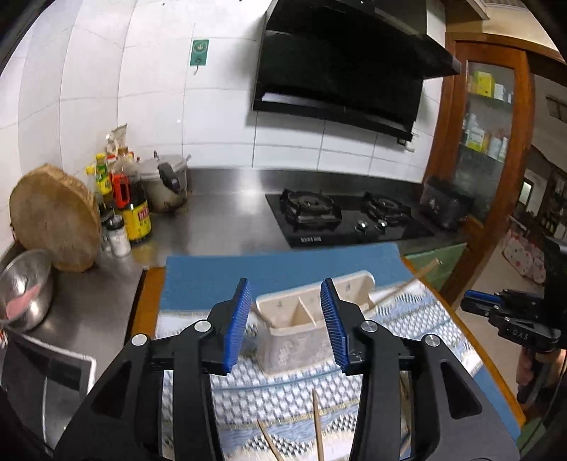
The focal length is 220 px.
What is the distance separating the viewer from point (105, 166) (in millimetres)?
508

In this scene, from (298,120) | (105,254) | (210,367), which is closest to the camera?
(210,367)

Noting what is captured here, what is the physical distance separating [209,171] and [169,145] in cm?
22.5

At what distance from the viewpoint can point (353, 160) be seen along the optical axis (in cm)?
110.2

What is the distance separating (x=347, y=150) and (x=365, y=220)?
1.331 ft

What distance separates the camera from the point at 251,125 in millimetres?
880

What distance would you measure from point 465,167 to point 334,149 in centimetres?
91.1

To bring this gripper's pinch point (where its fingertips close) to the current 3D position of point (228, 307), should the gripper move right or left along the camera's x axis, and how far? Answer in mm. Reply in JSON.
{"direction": "left", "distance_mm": 26}

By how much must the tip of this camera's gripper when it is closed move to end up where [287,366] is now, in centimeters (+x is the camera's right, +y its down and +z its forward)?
(0.4, 18.1, 16.5)

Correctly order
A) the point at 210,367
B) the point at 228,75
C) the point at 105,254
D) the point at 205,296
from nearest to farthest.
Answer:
the point at 210,367 → the point at 205,296 → the point at 105,254 → the point at 228,75

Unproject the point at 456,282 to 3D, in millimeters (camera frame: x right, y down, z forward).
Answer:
(1090, 339, 1050)

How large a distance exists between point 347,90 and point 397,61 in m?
0.352

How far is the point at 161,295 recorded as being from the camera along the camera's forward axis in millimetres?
405

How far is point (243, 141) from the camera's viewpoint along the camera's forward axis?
0.912 meters

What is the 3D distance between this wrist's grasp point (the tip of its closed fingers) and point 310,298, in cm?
20.1

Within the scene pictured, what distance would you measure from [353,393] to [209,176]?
944mm

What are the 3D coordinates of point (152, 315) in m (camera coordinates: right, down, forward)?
(-0.277, 0.178, 0.367)

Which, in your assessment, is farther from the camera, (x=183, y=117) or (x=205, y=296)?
(x=183, y=117)

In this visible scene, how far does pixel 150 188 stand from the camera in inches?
26.27

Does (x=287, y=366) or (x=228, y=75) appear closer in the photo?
(x=287, y=366)

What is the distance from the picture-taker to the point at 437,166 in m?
1.188

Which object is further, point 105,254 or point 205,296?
point 105,254

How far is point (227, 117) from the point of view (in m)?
0.833

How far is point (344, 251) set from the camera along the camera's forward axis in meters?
0.605

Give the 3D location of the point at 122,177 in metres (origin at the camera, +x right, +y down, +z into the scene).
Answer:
(-0.465, -0.148, 0.480)

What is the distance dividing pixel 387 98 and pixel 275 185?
28.99 inches

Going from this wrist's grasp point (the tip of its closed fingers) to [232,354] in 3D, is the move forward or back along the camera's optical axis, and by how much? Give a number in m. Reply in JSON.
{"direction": "back", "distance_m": 0.060}
